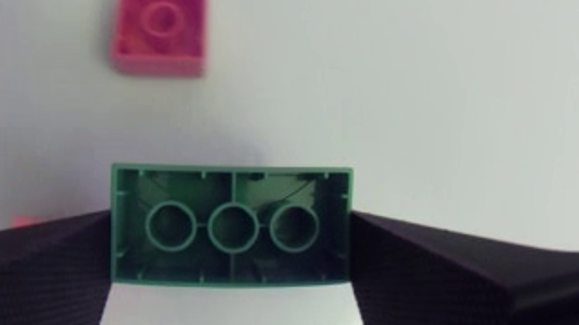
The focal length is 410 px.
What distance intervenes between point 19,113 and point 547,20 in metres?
0.269

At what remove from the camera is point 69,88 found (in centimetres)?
13.8

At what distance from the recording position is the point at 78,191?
0.136m

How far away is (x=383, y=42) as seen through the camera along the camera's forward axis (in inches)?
6.62

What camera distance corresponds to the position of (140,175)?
10.8cm

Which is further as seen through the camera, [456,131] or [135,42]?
[456,131]

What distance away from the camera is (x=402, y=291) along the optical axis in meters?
0.083

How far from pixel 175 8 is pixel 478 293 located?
4.89 inches

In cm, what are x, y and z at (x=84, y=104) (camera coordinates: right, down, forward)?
(-7.6, -2.0, 13.9)

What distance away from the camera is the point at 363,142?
0.528 feet

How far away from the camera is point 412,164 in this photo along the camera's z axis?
0.540ft

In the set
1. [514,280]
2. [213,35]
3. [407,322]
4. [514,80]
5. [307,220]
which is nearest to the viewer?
[514,280]

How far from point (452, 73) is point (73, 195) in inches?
6.51

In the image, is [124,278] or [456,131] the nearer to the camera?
[124,278]

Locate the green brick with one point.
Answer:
(233, 229)

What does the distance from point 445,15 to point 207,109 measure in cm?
12.0

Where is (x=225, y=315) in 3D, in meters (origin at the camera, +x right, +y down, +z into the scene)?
(-0.022, 0.056, 0.143)

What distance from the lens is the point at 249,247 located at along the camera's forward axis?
11.0 cm
